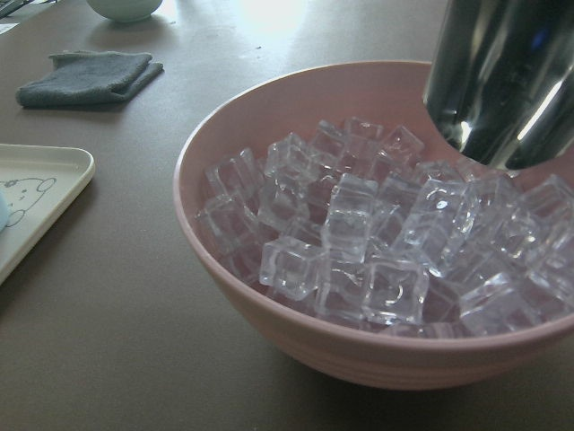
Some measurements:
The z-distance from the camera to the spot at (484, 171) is 9.4 inches.
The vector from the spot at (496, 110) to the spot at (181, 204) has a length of 5.8 inches.
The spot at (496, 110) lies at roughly 7.5 inches from the camera.
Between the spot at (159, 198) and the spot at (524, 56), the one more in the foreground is the spot at (524, 56).
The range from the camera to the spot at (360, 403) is 8.0 inches.
